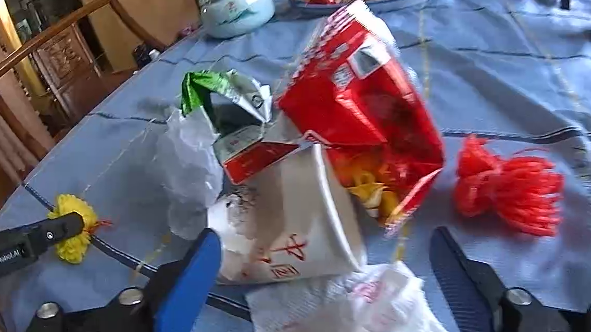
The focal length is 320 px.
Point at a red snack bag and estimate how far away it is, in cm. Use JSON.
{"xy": [349, 97], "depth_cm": 15.7}
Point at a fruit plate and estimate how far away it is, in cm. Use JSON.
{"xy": [407, 1], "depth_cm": 47.3}
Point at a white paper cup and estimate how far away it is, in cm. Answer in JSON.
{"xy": [288, 224], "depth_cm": 14.6}
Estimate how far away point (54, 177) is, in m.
0.301
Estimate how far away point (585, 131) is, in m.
0.188
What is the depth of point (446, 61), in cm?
31.9
